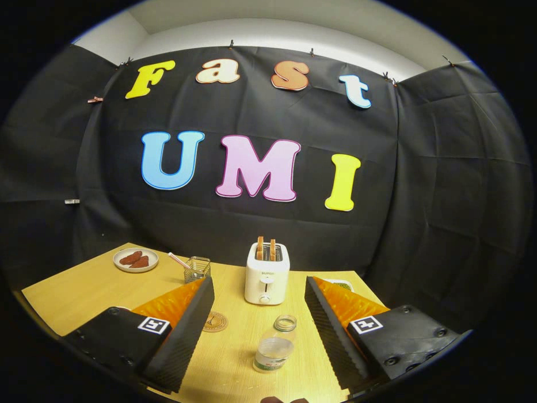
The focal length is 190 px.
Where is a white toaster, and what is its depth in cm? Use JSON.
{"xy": [266, 274], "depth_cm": 46.4}
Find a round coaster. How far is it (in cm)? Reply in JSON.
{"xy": [217, 321], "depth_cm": 38.5}
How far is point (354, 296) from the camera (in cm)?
10.0
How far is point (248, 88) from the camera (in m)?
0.77
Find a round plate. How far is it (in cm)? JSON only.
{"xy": [125, 252], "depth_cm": 63.4}
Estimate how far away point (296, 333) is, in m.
0.36
